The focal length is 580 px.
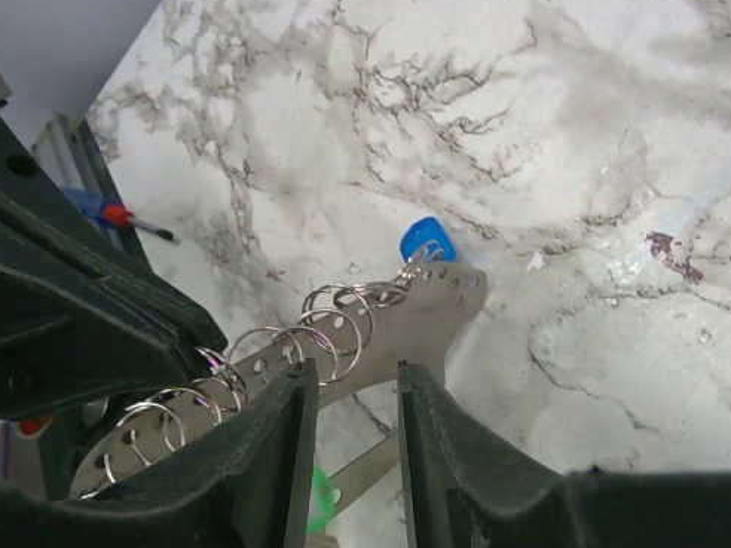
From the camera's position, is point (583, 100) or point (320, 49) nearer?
point (583, 100)

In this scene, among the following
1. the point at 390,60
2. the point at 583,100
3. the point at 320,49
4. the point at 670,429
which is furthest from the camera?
the point at 320,49

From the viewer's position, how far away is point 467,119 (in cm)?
28.2

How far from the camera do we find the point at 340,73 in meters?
0.354

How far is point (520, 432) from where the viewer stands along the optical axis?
0.704 ft

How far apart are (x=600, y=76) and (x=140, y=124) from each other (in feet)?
1.270

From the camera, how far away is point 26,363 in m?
0.175

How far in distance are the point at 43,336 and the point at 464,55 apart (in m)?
0.232

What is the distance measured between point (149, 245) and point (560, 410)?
12.63 inches

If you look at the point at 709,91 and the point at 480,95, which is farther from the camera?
the point at 480,95

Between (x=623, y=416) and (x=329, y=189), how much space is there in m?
0.195

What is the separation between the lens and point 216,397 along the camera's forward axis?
150 mm

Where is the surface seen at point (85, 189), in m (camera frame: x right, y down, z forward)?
(-0.252, -0.076, 0.531)

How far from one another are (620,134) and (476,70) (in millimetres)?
86

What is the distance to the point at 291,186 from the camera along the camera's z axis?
347mm

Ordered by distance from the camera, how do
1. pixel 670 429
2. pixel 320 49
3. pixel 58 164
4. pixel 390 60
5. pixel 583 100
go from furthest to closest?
pixel 58 164 → pixel 320 49 → pixel 390 60 → pixel 583 100 → pixel 670 429

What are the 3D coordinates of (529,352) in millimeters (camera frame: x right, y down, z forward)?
(64, 31, 223)

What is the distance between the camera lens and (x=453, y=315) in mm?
210

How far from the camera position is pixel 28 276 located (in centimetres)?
14.5

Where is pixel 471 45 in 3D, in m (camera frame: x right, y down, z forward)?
(0.053, -0.115, 0.296)

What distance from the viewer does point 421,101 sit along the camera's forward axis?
0.304 m

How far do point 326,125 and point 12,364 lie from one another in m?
0.222

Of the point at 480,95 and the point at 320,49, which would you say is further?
the point at 320,49
